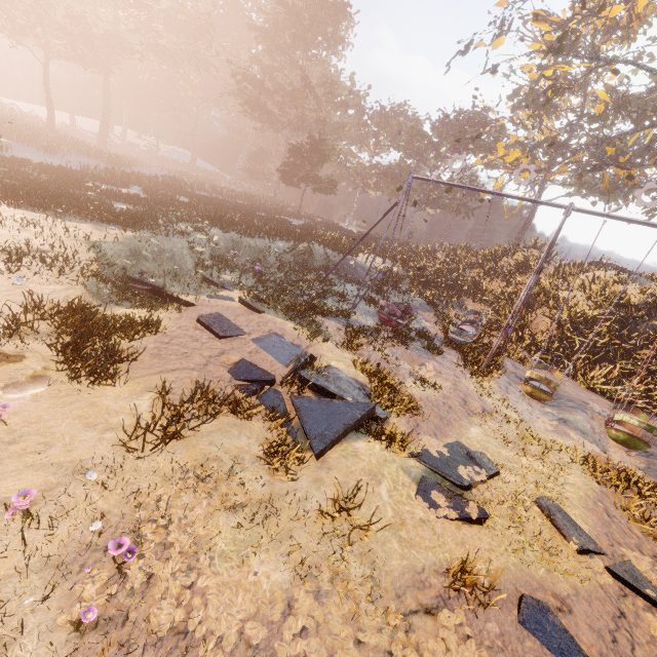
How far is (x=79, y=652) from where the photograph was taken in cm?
283

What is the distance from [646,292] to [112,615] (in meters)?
23.2

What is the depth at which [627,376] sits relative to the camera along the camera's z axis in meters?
14.6

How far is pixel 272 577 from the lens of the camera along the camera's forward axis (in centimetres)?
378

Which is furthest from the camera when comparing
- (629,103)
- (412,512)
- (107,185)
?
(629,103)

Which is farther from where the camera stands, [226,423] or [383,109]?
[383,109]

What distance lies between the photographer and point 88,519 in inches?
150

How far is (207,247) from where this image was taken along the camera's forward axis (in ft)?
55.7

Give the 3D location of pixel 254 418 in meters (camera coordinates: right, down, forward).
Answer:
(-1.50, 1.81, 6.61)

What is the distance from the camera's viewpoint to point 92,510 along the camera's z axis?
392cm

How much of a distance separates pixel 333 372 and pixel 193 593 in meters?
6.03

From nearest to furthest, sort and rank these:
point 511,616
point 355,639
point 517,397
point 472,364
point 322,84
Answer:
point 355,639 → point 511,616 → point 517,397 → point 472,364 → point 322,84

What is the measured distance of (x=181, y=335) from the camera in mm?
8930

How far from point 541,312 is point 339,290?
1084 centimetres

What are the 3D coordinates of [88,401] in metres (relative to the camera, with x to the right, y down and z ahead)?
(-3.99, 1.22, 5.47)

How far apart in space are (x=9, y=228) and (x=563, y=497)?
54.4ft

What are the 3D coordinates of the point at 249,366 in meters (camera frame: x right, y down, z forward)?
(-1.93, 0.95, 8.08)

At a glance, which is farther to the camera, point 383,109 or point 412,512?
point 383,109

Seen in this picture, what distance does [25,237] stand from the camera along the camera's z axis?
1017cm

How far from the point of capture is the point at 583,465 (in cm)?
820

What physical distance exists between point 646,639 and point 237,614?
5687mm

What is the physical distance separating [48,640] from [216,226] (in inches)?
757
